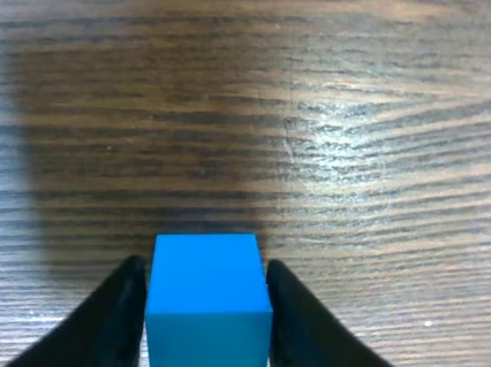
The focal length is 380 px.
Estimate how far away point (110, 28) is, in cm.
7.6
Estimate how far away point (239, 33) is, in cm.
7.7
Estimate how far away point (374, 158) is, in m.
0.09
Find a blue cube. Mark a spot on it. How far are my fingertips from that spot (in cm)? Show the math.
Where the fingertips would meet: at (203, 279), depth ≈ 9.9 cm
Blue cube: at (210, 311), depth ≈ 7.3 cm
Ahead = object depth - fingertip depth = 7.3 - 9.9 = -2.6 cm
Right of the fingertips ≈ 0.1 cm
Down from the fingertips ≈ -0.2 cm
Total distance = √(ahead² + right² + down²) = √((-2.6)² + 0.1² + (-0.2)²) = 2.6 cm
